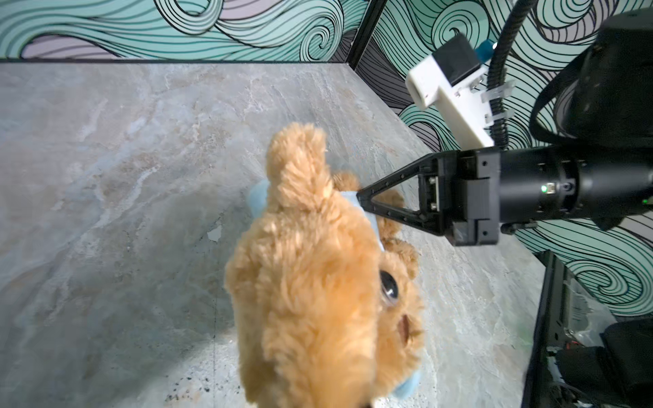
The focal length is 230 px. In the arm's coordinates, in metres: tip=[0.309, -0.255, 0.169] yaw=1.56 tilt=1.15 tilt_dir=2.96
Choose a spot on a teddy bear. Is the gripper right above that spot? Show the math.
Teddy bear: pixel (320, 272)
Spot straight below the gripper: (258, 373)
Error right in the image ≈ -0.011 m, after correcting for the viewing angle (in raw pixels, the point is right of the landing spot)
Error up in the image ≈ 0.014 m
Image right, in the arm's axes = (cos(yaw), sin(yaw)) = (cos(1.56), sin(1.56)) = (0.011, 1.000)
Image up, in the arm's axes = (-sin(yaw), cos(yaw)) = (-1.000, 0.011)
Move = error right × image right + error up × image up = -0.011 × (0.011, 1.000) + 0.014 × (-1.000, 0.011) = (-0.014, -0.011) m
Target = tip + move = (0.309, -0.255) + (-0.014, -0.011) = (0.295, -0.266) m
Distance to move = √((-0.014)² + (-0.011)²) = 0.018 m
Lined up (within 0.02 m)? 0.018 < 0.02, so yes
